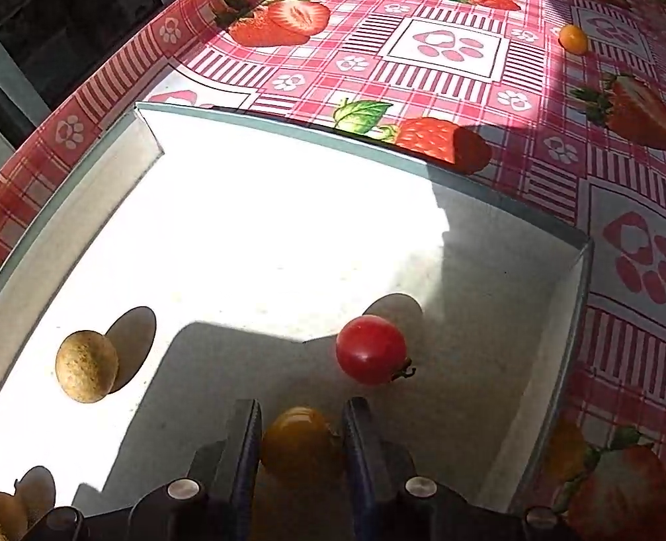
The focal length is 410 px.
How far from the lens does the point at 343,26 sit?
252 millimetres

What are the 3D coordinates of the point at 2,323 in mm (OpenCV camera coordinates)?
(-149, 20, 139)

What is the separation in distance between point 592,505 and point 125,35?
82.14 inches

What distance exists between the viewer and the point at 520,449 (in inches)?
3.83

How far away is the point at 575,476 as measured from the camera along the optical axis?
0.350 ft

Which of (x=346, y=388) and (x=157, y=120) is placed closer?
(x=346, y=388)

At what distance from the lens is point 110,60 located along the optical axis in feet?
0.588

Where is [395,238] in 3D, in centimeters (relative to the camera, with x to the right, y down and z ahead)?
(2.4, -1.2, 15.4)

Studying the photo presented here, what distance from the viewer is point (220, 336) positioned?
142 millimetres

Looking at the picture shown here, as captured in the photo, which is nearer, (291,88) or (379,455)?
(379,455)

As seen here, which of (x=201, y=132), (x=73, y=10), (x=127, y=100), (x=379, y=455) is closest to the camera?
(x=379, y=455)

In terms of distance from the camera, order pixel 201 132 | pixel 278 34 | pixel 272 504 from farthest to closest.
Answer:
pixel 278 34, pixel 201 132, pixel 272 504

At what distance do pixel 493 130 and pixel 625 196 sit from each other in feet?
0.244

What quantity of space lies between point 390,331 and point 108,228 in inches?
5.74

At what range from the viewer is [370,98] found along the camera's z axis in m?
0.205

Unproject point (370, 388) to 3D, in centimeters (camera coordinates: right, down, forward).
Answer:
(1.2, 3.8, 12.8)

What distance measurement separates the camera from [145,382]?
5.35 inches

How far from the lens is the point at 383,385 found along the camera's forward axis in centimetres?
12.8

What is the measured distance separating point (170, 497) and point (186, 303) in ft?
0.312

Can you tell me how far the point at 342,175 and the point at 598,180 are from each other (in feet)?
0.417

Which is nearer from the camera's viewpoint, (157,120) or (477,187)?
(477,187)

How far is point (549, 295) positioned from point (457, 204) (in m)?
0.049

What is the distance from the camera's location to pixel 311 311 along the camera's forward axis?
143mm
